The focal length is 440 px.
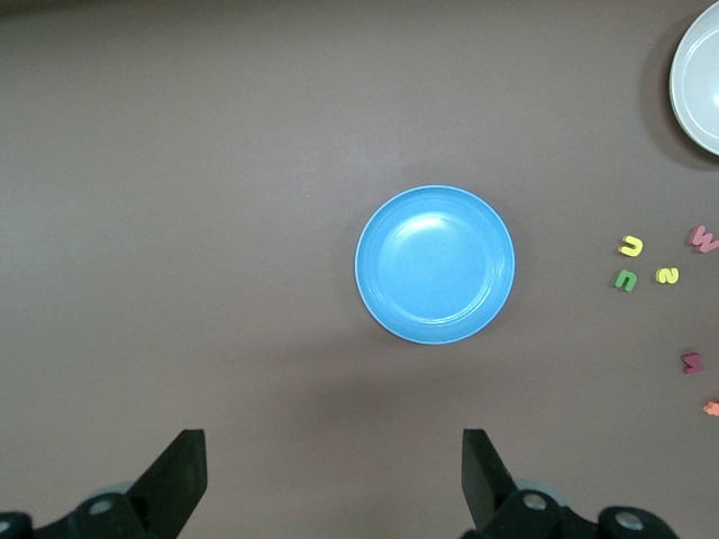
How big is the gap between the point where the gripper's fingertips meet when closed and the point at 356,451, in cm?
45.5

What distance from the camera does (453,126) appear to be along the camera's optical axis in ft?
1.797

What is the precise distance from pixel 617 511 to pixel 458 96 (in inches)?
20.81

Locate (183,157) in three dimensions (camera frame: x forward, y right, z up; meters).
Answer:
(0.555, -0.230, 0.150)

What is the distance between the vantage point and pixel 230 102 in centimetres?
54.9

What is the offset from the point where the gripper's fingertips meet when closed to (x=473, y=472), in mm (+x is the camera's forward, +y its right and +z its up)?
(-31, 44, 1)

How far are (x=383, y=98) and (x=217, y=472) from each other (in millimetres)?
541

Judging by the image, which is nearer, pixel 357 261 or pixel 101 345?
pixel 357 261

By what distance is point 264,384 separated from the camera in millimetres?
578

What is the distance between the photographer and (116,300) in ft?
1.875

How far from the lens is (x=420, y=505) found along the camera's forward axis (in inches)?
23.15

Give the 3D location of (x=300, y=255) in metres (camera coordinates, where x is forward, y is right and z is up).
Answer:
(0.563, -0.081, 0.024)

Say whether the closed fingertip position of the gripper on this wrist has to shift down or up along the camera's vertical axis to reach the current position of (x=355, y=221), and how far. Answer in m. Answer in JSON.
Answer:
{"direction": "up", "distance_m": 0.130}

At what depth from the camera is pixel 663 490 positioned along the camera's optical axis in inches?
22.90

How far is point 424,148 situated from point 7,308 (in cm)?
58.8

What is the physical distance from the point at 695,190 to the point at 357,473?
22.60 inches

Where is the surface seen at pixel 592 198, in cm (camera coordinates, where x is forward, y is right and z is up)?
(55.3, 29.4, 9.8)

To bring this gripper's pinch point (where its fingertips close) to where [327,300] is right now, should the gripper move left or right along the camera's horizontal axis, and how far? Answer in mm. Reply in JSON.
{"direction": "left", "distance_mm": 36}

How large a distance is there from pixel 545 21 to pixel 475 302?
36.0 centimetres

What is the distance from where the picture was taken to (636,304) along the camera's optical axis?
22.17 inches

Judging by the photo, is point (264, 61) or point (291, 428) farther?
point (291, 428)

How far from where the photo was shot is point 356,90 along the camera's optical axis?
546mm

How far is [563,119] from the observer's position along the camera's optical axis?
0.545 meters

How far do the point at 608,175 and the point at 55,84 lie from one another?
714mm
